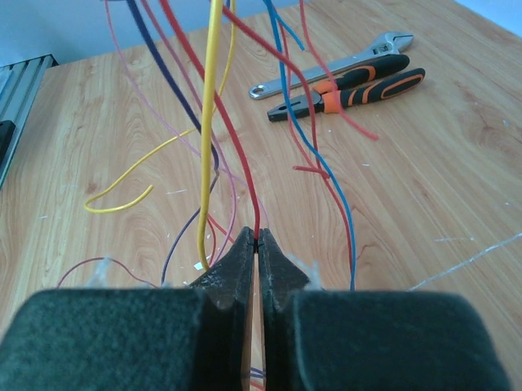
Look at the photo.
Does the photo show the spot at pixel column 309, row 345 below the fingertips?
Yes.
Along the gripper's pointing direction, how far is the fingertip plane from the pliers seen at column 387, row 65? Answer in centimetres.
30.3 cm.
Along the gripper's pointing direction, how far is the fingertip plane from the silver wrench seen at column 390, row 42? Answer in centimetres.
36.1 cm.
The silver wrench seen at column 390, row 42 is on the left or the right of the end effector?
Right.
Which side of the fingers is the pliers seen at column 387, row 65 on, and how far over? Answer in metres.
Right: 0.170 m.
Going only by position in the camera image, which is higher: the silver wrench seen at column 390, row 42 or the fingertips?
The silver wrench seen at column 390, row 42.
